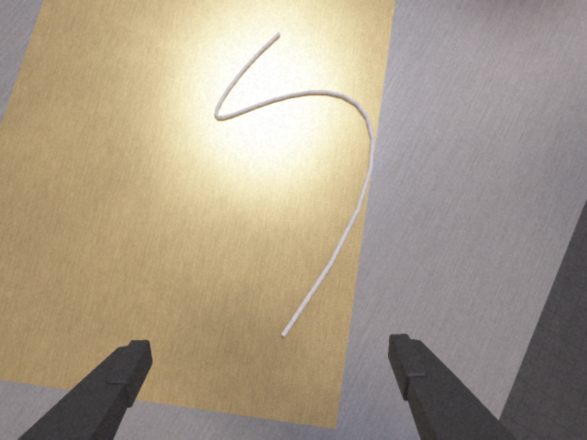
[request] Between pixel (439, 121) and pixel (203, 43), what's the distance?
a) 23.6cm
b) 14.3cm
[reply] a)
[request] Estimate how far pixel (490, 309) lies from pixel (173, 313) in the physical scene.
a) 58.0cm
b) 6.3cm
c) 27.7cm
d) 13.3cm
[reply] c)
[request] Of pixel (476, 137) and pixel (173, 313), which lies nearer to the camera?
a) pixel (173, 313)
b) pixel (476, 137)
[reply] a)
[request] If you stretched a string from pixel (476, 137) straight to pixel (544, 269), how long would it be?
a) 1.7cm
b) 14.0cm
c) 3.4cm
d) 6.9cm
[reply] b)
[request] how far away is pixel (203, 43) from the camera in this shot
a) 72.4cm
b) 37.9cm
[reply] b)
[request] What's the depth to pixel (260, 327)?
a) 34.0cm
b) 19.8cm
[reply] a)
[request] How far from the camera would you say pixel (490, 309) is?
a) 78.4cm
b) 37.0cm
[reply] b)
